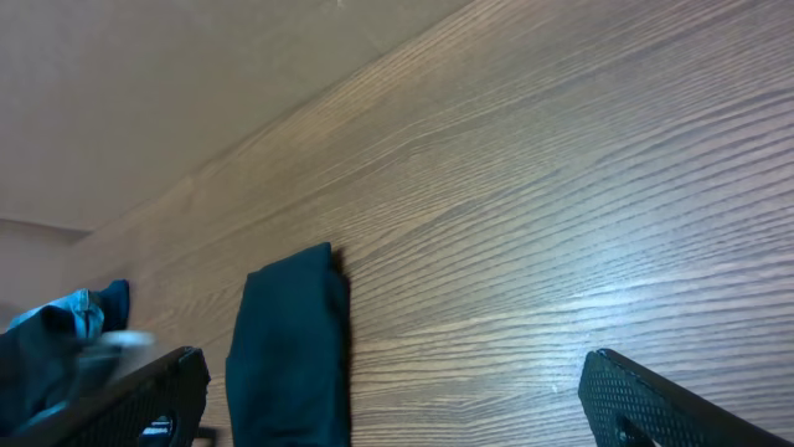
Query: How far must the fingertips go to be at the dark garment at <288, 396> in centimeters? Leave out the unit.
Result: 40.8
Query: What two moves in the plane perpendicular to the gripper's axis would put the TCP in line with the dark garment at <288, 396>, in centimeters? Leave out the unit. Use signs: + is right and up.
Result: [-12.0, -29.5]
